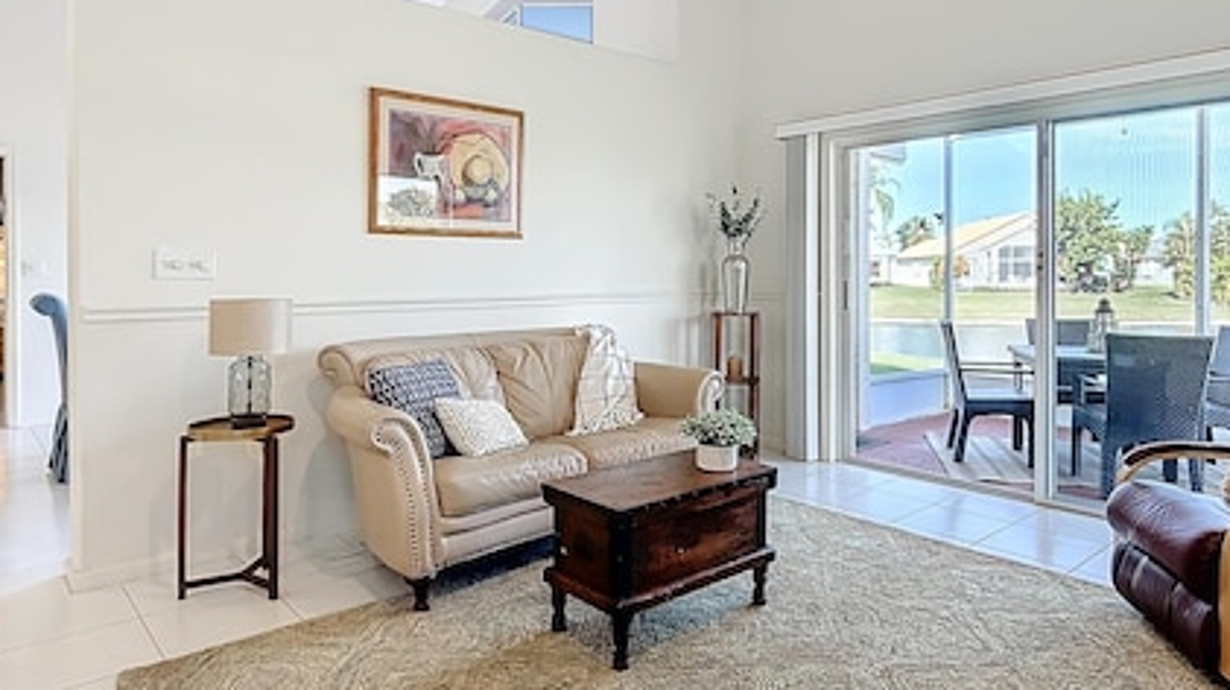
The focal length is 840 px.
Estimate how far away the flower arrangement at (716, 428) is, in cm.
309.0
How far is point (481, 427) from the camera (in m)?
3.547
